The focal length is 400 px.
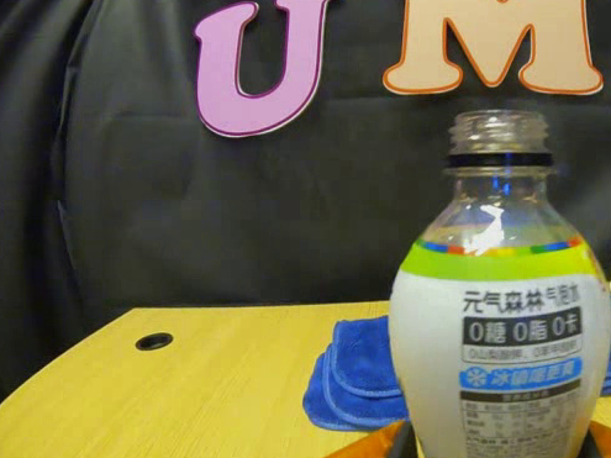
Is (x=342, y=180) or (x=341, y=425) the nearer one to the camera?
(x=341, y=425)

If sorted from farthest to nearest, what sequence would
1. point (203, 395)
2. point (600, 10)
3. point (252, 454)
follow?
point (600, 10) → point (203, 395) → point (252, 454)

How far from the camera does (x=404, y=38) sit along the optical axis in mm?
532

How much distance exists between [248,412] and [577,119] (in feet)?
2.078

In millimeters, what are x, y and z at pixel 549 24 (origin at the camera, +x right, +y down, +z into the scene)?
(348, -405, 486)

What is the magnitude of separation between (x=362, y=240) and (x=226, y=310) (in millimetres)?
235

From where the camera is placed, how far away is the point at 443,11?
514 mm

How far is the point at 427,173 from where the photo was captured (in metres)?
0.552

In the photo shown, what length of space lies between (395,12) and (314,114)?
221mm

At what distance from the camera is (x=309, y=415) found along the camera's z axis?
0.265 meters

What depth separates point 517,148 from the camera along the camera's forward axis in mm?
83

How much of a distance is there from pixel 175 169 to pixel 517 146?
620mm

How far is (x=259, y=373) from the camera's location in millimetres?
356

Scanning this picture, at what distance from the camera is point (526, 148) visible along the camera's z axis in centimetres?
8.3

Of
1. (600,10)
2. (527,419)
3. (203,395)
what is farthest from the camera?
(600,10)

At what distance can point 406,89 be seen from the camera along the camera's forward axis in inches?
21.16

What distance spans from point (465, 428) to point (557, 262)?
53mm

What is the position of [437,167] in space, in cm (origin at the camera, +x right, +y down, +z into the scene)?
(18.8, -10.4, 54.8)

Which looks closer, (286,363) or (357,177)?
(286,363)

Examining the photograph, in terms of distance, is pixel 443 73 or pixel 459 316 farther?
pixel 443 73

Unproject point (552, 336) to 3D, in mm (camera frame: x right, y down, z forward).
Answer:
(51, 27, 69)

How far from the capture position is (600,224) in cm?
49.6

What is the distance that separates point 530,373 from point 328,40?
604 millimetres
